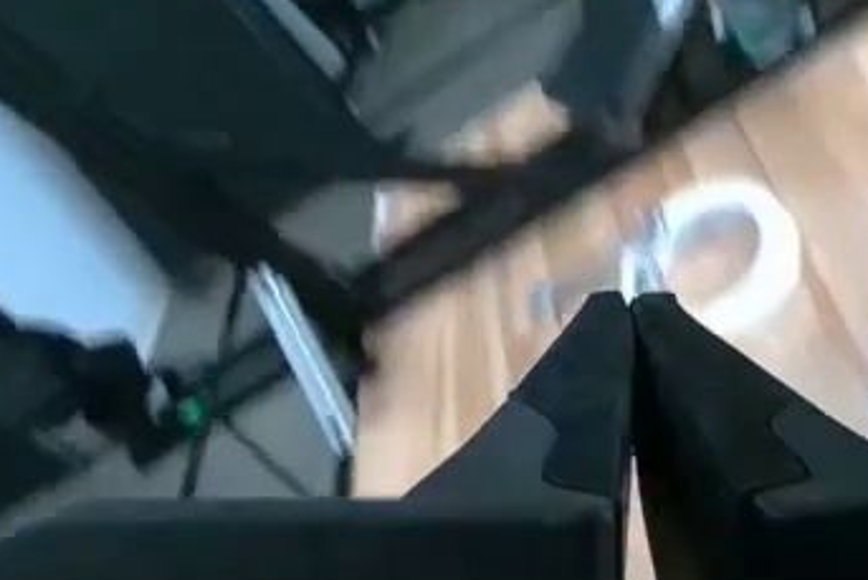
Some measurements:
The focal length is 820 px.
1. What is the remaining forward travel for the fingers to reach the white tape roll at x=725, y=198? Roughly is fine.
About 393 mm.
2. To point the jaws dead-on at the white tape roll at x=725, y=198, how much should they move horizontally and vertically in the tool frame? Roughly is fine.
95 mm to the right; 139 mm down.
